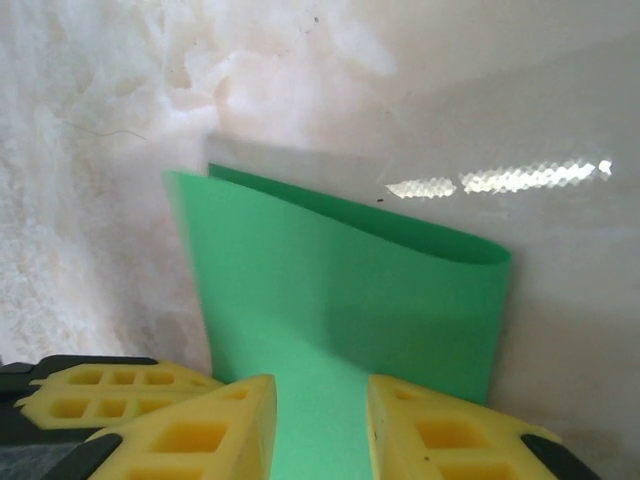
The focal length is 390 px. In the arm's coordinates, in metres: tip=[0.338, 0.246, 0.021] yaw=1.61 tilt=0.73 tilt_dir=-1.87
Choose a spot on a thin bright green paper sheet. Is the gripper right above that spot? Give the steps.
Thin bright green paper sheet: at (325, 290)
Going straight down, the gripper lands at: (342, 378)
Error right in the picture: about -0.004 m
Error up in the picture: about 0.023 m
Picture right, in the arm's axes = (cos(yaw), sin(yaw)) = (cos(1.61), sin(1.61)) = (-0.039, 0.999)
Picture up, in the arm's axes = (-sin(yaw), cos(yaw)) = (-0.999, -0.039)
Move = error right * picture right + error up * picture up = -0.004 * (-0.039, 0.999) + 0.023 * (-0.999, -0.039) = (-0.023, -0.005) m
Goal = tip + move = (0.338, 0.246) + (-0.023, -0.005) = (0.315, 0.241) m
Distance to move = sqrt((-0.023)^2 + (-0.005)^2) = 0.024 m
Lined up (within 0.02 m)? 0.024 >= 0.02, so no
